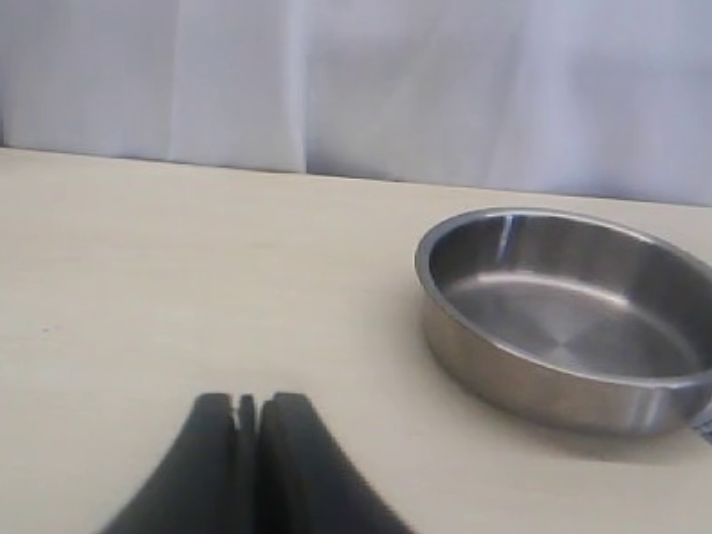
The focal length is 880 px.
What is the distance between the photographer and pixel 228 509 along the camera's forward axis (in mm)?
85

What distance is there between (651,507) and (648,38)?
38.2 centimetres

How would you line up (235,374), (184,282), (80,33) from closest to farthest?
(235,374) → (184,282) → (80,33)

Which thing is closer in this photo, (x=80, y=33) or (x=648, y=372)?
(x=648, y=372)

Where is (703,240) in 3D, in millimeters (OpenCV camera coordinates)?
(247, -19, 670)

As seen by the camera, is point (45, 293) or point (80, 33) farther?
point (80, 33)

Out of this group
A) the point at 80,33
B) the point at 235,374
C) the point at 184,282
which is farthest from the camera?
the point at 80,33

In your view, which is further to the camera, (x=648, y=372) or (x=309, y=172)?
(x=309, y=172)

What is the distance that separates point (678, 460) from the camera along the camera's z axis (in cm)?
44.0

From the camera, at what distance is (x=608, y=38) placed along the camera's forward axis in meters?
0.665

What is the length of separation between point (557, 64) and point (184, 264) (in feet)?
1.037

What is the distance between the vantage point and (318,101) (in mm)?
682

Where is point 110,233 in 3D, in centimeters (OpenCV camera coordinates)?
(-16.5, -2.2, 58.4)

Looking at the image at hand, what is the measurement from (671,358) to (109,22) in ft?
1.450

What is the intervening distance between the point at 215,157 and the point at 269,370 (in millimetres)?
275

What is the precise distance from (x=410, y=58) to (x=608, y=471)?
13.96 inches

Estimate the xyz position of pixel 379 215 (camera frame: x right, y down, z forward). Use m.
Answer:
(0.017, -0.037, 0.651)

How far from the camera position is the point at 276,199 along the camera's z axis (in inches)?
25.91

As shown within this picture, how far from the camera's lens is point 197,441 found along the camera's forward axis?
0.100m

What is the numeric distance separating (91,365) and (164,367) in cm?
3.9

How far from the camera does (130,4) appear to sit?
63.5 centimetres

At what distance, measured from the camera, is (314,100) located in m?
0.681

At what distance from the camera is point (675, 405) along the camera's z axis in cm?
41.8
